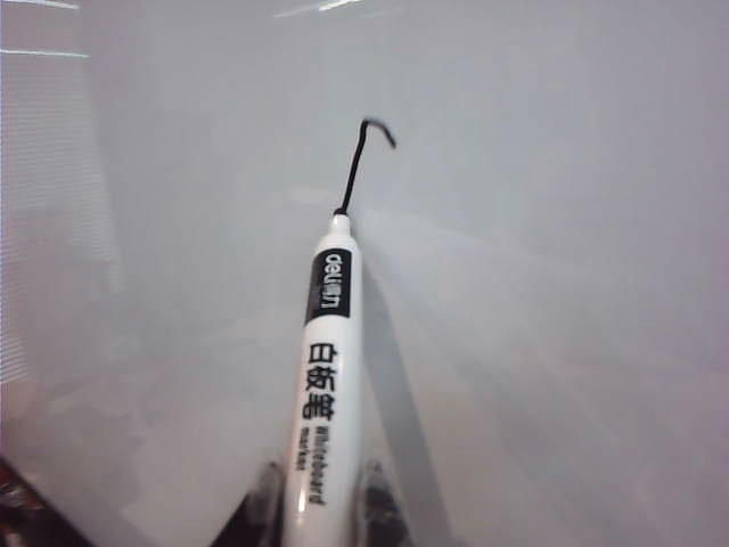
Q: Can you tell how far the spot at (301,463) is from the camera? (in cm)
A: Close to 9.1 cm.
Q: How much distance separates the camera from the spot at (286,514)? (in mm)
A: I'd estimate 81 mm.
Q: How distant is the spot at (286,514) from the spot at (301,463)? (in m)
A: About 0.011 m.
